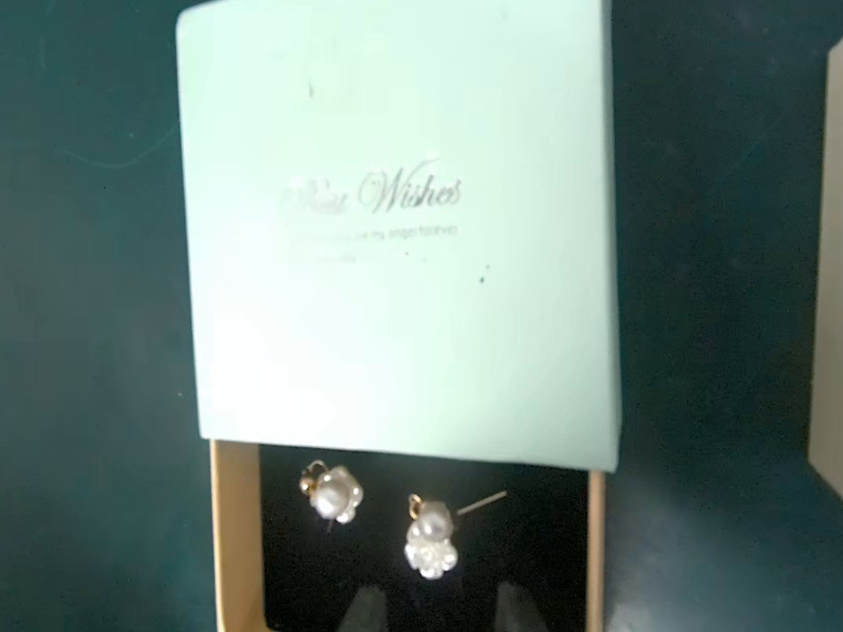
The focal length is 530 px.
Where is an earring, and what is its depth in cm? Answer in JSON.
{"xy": [333, 493], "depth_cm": 12.4}
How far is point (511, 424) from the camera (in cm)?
9.9
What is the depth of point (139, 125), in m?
0.176
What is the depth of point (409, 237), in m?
0.104
